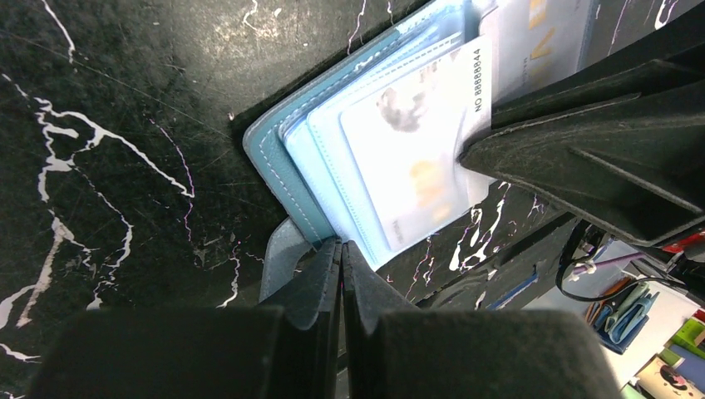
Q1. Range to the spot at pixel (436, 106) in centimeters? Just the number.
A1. 12.2

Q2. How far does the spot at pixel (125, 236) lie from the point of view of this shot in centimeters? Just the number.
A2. 10.1

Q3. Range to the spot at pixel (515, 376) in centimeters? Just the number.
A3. 3.0

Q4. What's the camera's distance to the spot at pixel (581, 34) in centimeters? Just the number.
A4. 14.9

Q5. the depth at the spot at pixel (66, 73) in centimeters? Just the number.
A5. 7.4

